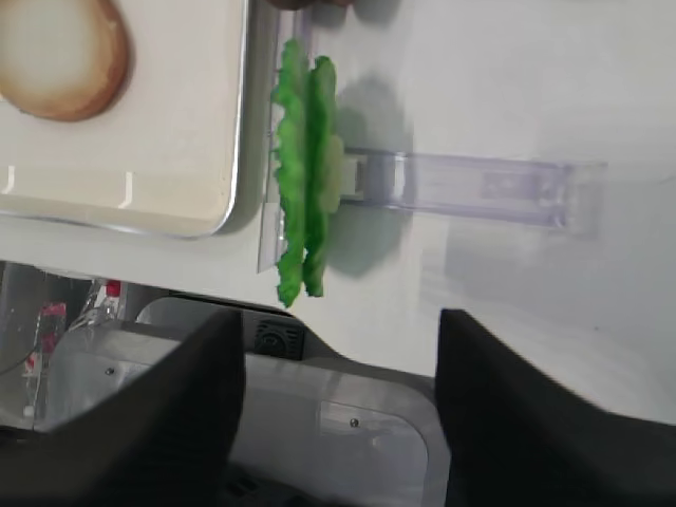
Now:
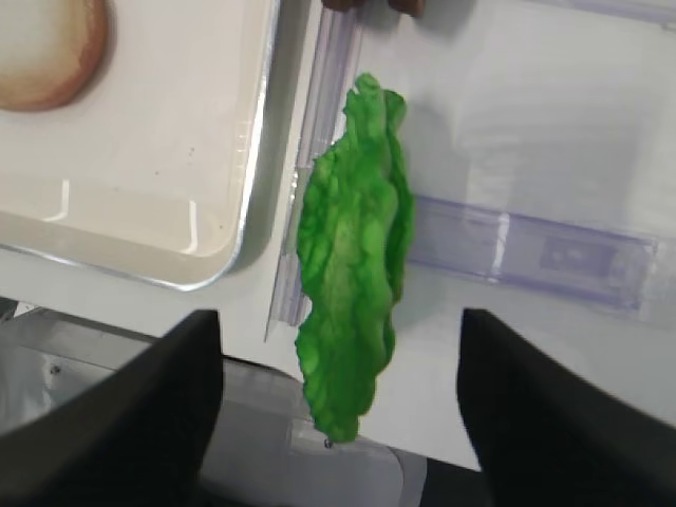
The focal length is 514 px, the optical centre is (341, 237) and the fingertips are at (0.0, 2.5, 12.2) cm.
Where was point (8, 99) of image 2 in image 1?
[56, 111]
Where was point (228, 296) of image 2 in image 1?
[229, 250]
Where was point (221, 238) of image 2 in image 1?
[221, 202]
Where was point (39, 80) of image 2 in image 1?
[78, 94]
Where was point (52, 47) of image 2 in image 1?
[87, 68]
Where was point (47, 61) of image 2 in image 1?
[83, 79]
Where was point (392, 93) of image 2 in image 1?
[329, 62]
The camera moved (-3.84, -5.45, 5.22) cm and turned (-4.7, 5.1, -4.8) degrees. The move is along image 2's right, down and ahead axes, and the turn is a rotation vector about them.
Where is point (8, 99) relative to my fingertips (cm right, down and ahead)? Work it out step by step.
In image 1: (56, 111)
Lens distortion: small
Without the rotation = (56, 111) rotated by (4.7, -5.1, 4.8) degrees = (-1, 29)
Shift in y = 29 - 99 = -70 px
Pixels from centre = 29 - 237 = -208 px
Depth = (focal length · move down - pixels from centre · move ahead) / shift = (514 · (-5.45) - (-208) · 5.22) / (-70) = (-2801.3 - (-1085.76)) / (-70) = -1715.54 / (-70) = 24.5 cm
Right of the camera ≈ -15.7 cm
Down from the camera ≈ -6.5 cm
From the fingertips = (right, down, depth) - fingertips = (-15.7, -6.5, 24.5) - (0.0, 2.5, 12.2) = (-15.7, -9.0, 12.3) cm
Is that point where the fingertips would close? no
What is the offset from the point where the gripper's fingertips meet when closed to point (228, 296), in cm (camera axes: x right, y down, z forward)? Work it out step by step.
In image 1: (229, 250)
Lens distortion: small
Without the rotation = (229, 250) rotated by (4.7, -5.1, 4.8) degrees = (181, 196)
Shift in y = 196 - 296 = -100 px
Pixels from centre = 196 - 237 = -41 px
Depth = (focal length · move down - pixels from centre · move ahead) / shift = (514 · (-5.45) - (-41) · 5.22) / (-100) = (-2801.3 - (-214.02)) / (-100) = -2587.28 / (-100) = 25.9 cm
Right of the camera = (x - centre x) · depth / focal length = (228 - 341) · 25.9 / 514 = -5.7 cm
Down from the camera = (y - centre y) · depth / focal length = (296 - 237) · 25.9 / 514 = 3.0 cm
From the fingertips = (right, down, depth) - fingertips = (-5.7, 3.0, 25.9) - (0.0, 2.5, 12.2) = (-5.7, 0.5, 13.7) cm
Is that point where the fingertips would close? no
